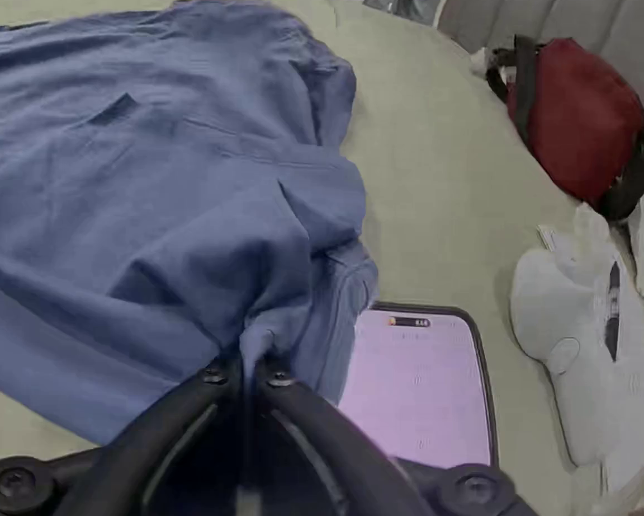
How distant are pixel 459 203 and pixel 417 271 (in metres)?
0.085

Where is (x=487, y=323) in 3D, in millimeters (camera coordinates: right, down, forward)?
(94, 38, 165)

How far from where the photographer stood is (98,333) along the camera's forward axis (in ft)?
0.306

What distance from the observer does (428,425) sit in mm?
122

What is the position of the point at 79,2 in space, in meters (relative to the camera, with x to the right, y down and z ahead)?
(-0.430, -0.473, 0.332)

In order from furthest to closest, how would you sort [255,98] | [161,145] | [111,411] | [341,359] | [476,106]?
[476,106] → [255,98] → [161,145] → [341,359] → [111,411]

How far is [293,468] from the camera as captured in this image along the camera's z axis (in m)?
0.070

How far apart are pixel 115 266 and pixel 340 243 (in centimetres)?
9.8

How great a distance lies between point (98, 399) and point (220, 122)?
0.173 metres

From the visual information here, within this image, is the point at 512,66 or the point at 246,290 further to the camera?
the point at 512,66

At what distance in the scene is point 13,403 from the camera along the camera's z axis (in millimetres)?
73

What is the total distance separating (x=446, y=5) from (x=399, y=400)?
1.083 metres

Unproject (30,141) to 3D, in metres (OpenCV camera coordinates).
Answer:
(-0.181, -0.070, 0.132)

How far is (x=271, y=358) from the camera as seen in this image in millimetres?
103

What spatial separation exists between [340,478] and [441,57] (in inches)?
26.58

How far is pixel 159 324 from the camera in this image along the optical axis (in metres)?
0.100

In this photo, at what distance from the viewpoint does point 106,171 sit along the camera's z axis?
0.139 meters

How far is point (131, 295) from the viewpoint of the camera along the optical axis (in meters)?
0.102

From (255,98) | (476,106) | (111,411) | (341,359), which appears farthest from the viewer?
(476,106)

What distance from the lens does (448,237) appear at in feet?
0.644

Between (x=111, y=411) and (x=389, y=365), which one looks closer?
(x=111, y=411)

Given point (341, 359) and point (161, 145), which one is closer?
point (341, 359)

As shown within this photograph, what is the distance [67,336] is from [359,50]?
0.468 metres
